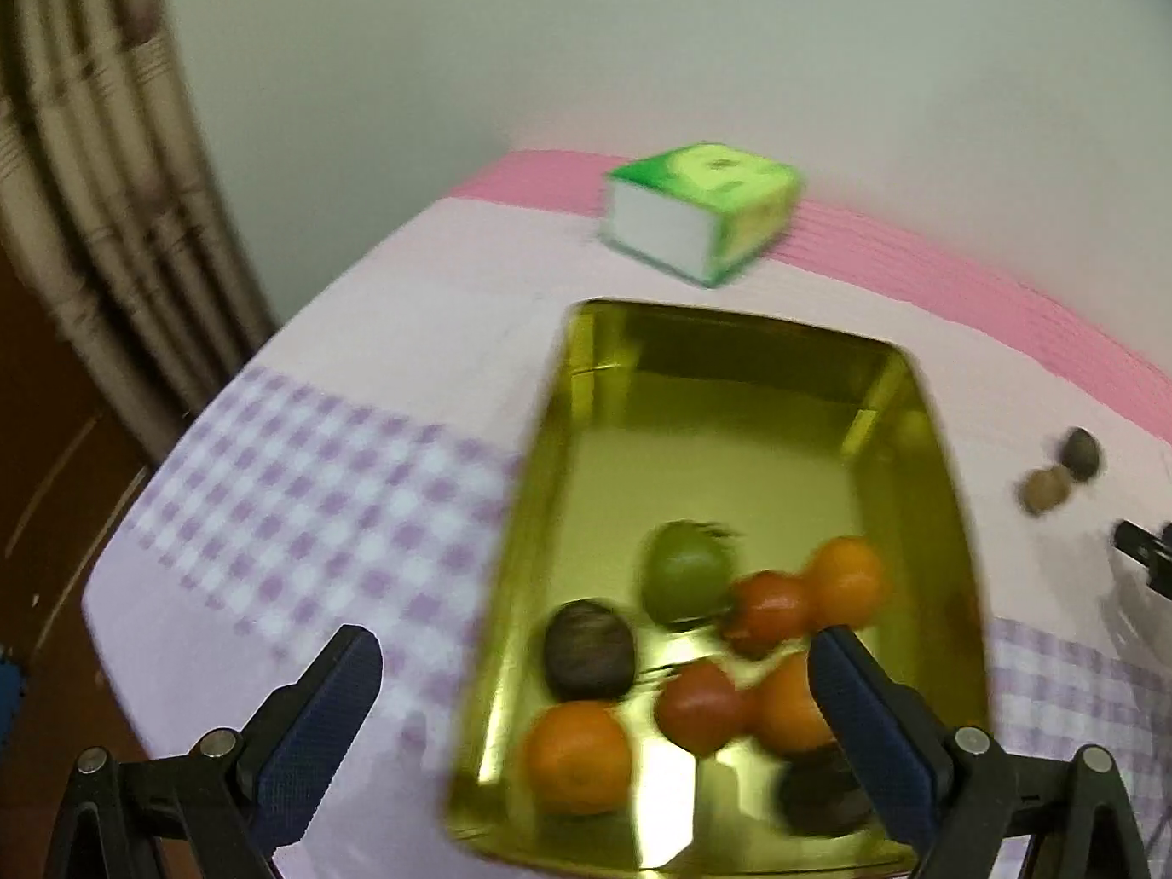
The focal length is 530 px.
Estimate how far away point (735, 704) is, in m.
0.158
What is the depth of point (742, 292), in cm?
33.4
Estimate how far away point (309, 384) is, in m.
0.282
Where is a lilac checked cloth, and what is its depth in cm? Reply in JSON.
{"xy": [307, 510], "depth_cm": 22.9}
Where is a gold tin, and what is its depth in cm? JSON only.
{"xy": [794, 436], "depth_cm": 25.4}
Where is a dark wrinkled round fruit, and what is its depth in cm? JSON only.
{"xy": [586, 644], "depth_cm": 16.8}
